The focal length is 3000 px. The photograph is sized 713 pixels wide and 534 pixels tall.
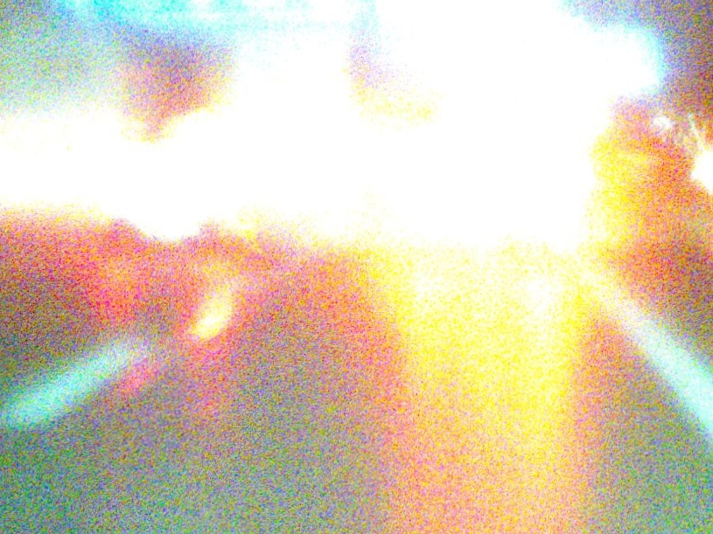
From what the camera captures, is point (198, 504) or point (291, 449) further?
point (291, 449)

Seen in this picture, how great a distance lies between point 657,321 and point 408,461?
1104cm

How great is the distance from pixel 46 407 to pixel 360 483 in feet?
13.0

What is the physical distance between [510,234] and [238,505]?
23.3 meters

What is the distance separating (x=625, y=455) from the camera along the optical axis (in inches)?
554

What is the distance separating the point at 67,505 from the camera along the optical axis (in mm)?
12482

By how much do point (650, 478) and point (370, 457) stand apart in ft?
4.19

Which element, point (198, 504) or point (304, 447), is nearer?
point (198, 504)

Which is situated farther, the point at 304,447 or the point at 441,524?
the point at 304,447

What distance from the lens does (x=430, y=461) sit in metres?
14.0

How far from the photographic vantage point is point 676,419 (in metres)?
16.1

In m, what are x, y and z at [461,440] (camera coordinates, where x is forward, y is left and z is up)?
(14.76, -0.52, -0.85)

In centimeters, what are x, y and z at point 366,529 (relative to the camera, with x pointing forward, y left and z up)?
(1165, -4, -101)

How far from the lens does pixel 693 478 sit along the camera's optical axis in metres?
13.5

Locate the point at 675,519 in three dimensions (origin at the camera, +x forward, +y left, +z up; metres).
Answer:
(12.00, -1.28, -1.01)

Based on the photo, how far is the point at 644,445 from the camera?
572 inches

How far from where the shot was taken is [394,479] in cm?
1331

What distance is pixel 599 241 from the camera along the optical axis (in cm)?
3520

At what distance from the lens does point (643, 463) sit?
45.3ft

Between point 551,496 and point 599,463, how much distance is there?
1.27m

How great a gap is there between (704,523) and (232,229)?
27.4 m
